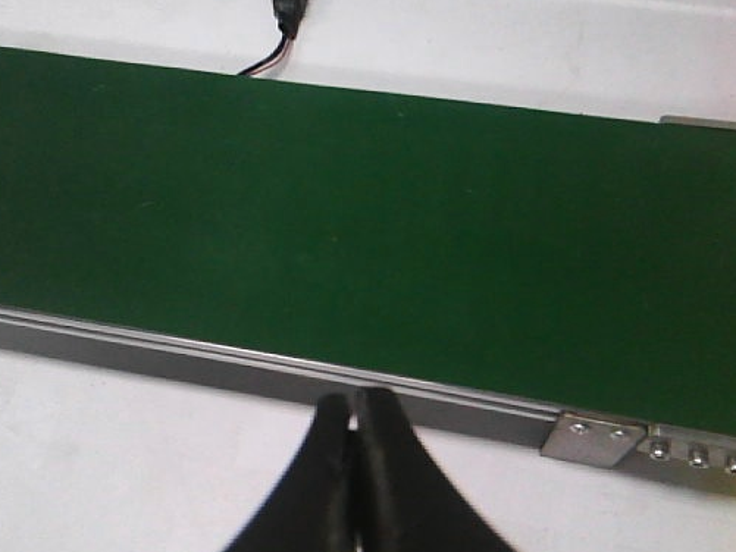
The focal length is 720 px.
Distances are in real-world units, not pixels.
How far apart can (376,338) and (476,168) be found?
0.320 ft

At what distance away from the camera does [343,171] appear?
34.8 centimetres

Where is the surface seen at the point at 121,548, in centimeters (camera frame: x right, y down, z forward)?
(-11.7, 12.9, 34.8)

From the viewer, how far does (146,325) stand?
320mm

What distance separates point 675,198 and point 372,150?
14.0 centimetres

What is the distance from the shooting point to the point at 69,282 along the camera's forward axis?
1.086 ft

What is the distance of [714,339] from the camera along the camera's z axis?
303 millimetres

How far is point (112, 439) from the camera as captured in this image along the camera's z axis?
0.371m

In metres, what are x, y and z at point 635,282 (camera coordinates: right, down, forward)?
(0.115, 0.003, 0.316)

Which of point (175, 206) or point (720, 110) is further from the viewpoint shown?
point (720, 110)

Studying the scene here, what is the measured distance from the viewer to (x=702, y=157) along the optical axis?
33.9cm

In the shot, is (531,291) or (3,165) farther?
(3,165)

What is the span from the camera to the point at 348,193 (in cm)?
34.3

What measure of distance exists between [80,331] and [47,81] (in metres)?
0.144

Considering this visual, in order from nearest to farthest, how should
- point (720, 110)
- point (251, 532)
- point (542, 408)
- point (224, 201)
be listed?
point (251, 532) → point (542, 408) → point (224, 201) → point (720, 110)

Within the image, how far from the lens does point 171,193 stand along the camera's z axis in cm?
34.9

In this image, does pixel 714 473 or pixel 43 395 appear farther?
pixel 43 395

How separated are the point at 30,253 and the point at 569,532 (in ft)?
0.925

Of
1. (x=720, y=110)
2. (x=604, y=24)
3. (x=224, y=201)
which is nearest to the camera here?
(x=224, y=201)

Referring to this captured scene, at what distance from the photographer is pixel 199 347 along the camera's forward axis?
32.1 cm

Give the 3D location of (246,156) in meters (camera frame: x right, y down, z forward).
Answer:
(-0.060, -0.059, 0.355)

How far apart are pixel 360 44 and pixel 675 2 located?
0.671 feet

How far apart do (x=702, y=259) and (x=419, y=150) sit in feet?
0.443
